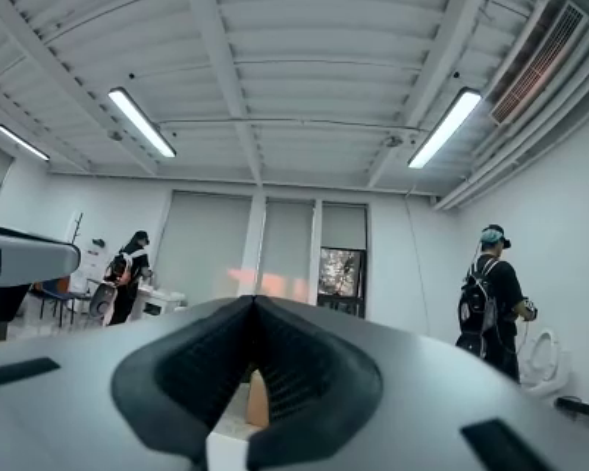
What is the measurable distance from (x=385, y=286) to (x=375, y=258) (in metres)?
0.409

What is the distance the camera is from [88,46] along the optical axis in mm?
980

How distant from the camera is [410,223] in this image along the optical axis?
326.4cm

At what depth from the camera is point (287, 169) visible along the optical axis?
3.174 meters

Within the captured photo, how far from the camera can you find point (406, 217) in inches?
129.42

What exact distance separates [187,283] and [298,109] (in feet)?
9.483

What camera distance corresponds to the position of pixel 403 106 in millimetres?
1817

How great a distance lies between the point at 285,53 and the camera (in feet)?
4.414

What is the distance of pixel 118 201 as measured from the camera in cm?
327.3

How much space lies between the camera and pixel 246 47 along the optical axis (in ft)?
4.205

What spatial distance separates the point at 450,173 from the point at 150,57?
3907 millimetres

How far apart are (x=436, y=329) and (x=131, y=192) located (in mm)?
5362

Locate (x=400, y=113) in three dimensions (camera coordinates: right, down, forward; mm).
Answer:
(1078, -1138, 1896)

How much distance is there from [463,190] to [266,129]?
2579 mm

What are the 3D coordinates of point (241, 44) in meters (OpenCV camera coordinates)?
(-0.364, -1.434, 1.256)

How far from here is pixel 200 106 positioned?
190.4 centimetres

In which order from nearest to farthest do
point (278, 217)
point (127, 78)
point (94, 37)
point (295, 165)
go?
point (94, 37) → point (127, 78) → point (295, 165) → point (278, 217)

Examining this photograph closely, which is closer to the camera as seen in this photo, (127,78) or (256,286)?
(127,78)

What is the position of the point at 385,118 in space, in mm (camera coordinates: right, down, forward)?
(962, -1143, 2000)

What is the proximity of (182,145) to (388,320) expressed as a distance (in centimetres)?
370.2

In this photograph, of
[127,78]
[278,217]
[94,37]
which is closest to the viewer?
[94,37]

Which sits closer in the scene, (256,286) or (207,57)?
(207,57)
